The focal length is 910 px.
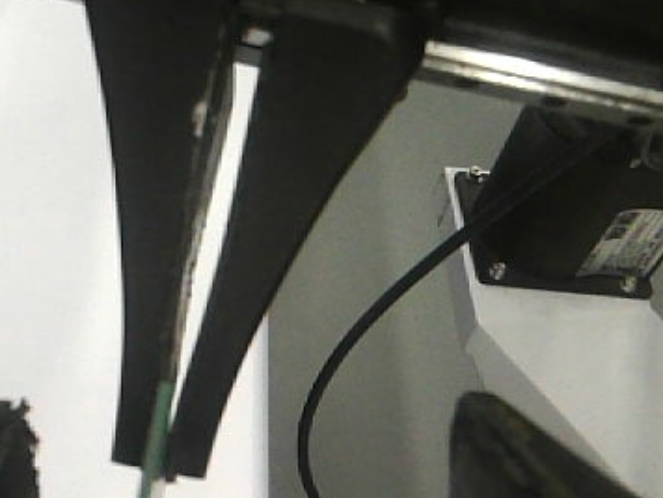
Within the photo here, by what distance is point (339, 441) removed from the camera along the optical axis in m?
1.300

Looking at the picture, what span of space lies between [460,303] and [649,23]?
0.343 meters

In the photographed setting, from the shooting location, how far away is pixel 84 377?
38.8cm

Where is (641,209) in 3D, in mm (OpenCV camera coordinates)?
(148, -19, 460)

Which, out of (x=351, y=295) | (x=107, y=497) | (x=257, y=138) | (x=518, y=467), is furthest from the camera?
(x=351, y=295)

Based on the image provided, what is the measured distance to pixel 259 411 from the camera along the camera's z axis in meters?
0.400

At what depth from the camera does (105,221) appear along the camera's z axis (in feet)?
1.480

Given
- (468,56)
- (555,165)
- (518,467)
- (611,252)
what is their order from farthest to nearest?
1. (611,252)
2. (555,165)
3. (468,56)
4. (518,467)

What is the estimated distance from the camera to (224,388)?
0.438 ft

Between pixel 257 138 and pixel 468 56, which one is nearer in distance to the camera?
pixel 257 138

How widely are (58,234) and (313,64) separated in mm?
336

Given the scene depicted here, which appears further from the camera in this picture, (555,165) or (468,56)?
(555,165)

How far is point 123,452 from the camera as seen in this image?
14.1 cm

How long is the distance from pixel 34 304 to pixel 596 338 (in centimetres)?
27.9

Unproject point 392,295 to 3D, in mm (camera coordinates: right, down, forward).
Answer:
(27, 21, 410)

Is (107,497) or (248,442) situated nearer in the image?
(107,497)

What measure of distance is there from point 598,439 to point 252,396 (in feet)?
0.570

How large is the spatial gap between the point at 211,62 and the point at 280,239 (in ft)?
0.089

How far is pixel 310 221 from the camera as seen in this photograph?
132 millimetres

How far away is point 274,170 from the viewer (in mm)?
130

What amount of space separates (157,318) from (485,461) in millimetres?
53

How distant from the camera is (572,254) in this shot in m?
0.472

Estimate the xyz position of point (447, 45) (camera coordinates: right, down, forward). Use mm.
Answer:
(18, -32, 149)
